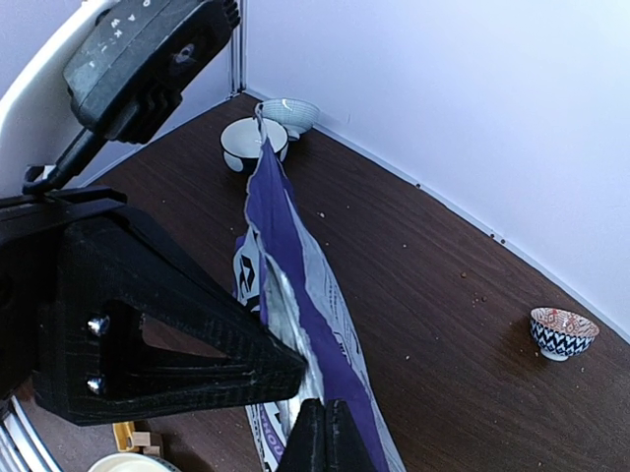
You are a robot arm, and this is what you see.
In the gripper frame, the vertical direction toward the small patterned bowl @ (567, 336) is down.
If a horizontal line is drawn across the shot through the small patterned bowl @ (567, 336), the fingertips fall below it.
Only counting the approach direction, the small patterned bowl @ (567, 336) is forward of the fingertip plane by 8 in.
